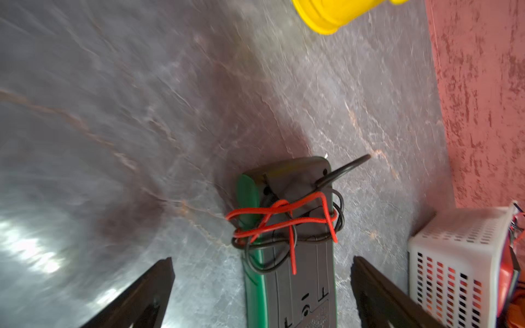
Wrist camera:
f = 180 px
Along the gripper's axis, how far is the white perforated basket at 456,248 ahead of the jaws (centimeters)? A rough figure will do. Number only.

13

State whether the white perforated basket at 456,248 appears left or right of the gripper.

right

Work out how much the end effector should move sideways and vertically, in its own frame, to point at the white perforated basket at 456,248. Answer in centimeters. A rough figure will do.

right: 30, down: 15

